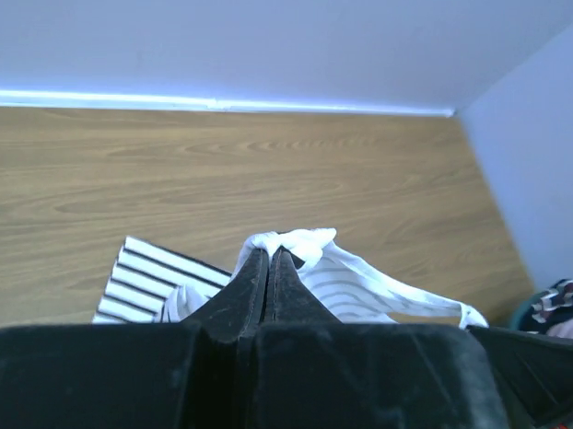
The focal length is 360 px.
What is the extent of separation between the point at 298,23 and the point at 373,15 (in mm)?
106

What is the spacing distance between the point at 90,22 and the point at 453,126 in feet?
2.225

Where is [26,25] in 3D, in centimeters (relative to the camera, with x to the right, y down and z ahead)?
(-26.8, -19.5, 37.0)

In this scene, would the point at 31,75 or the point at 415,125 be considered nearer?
the point at 31,75

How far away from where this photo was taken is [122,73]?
459 mm

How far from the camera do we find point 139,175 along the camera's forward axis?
0.459 m

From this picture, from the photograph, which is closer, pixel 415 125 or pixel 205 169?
pixel 205 169

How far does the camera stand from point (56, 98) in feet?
1.499

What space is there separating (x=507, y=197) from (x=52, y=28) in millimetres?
793

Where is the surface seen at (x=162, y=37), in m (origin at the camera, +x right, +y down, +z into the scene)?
(-0.147, -0.210, 0.425)

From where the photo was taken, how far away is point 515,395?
0.270m

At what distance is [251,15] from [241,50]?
5.4cm

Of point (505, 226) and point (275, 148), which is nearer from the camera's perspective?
point (275, 148)

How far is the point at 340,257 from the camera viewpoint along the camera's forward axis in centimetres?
18.7

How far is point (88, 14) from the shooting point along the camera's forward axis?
375 mm

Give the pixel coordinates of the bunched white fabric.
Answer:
[298, 243]

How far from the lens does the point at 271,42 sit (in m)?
0.478

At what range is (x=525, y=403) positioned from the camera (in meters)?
0.263
